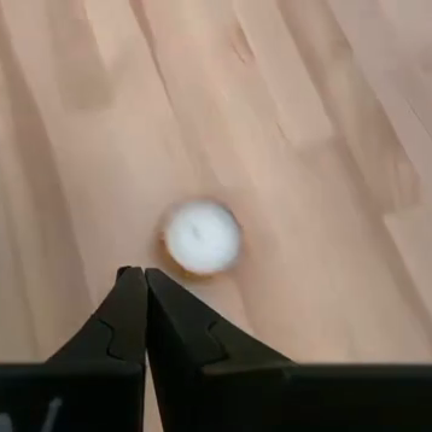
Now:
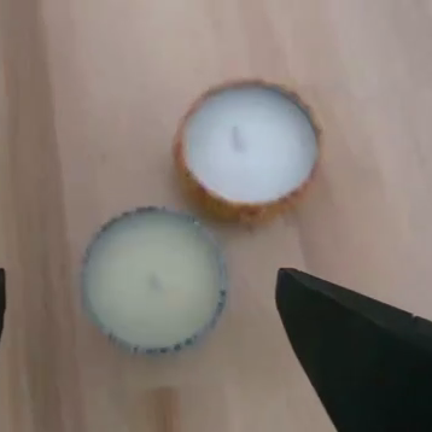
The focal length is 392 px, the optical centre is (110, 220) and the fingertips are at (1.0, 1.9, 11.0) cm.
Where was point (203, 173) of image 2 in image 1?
[180, 256]
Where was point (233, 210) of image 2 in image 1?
[199, 276]
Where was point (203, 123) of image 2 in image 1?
[177, 226]
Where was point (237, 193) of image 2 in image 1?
[199, 266]
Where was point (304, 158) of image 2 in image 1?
[234, 243]
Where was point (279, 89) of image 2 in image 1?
[216, 202]
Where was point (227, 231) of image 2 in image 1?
[195, 286]
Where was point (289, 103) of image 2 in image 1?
[222, 210]
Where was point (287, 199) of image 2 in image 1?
[229, 268]
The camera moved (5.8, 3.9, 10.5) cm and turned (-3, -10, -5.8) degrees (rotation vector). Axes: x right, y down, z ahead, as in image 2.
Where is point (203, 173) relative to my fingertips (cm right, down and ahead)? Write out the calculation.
Same point in image 1: (180, 256)
Lens distortion: small
Without the rotation = (180, 256) rotated by (3, 10, 5.8) degrees = (250, 247)
Parallax in y = 247 - 173 = 74 px
Pixels from centre = 247 - 220 = 27 px
Depth = (focal length * move down - pixels from centre * move ahead) / parallax = (392 * 3.9 - 27 * 10.5) / 74 = (1528.8 - 283.5) / 74 = 1245.3 / 74 = 16.8 cm
Right of the camera = (x - centre x) * depth / focal length = (203 - 110) * 16.8 / 392 = 4.0 cm
Down from the camera = (y - centre y) * depth / focal length = (173 - 220) * 16.8 / 392 = -2.0 cm
From the fingertips = (right, down, depth) - fingertips = (4.0, -2.0, 16.8) - (1.0, 1.9, 11.0) = (3.0, -3.9, 5.8) cm
Between the fingers? no
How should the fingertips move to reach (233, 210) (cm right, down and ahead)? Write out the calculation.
Same point in image 1: (199, 276)
Lens distortion: small
Without the rotation = (199, 276) rotated by (3, 10, 5.8) degrees = (268, 270)
Parallax in y = 270 - 210 = 60 px
Pixels from centre = 270 - 220 = 50 px
Depth = (focal length * move down - pixels from centre * move ahead) / parallax = (392 * 3.9 - 50 * 10.5) / 60 = (1528.8 - 525) / 60 = 1003.8 / 60 = 16.7 cm
Right of the camera = (x - centre x) * depth / focal length = (233 - 110) * 16.7 / 392 = 5.2 cm
Down from the camera = (y - centre y) * depth / focal length = (210 - 220) * 16.7 / 392 = -0.4 cm
From the fingertips = (right, down, depth) - fingertips = (5.2, -0.4, 16.7) - (1.0, 1.9, 11.0) = (4.2, -2.3, 5.7) cm
Between the fingers? no
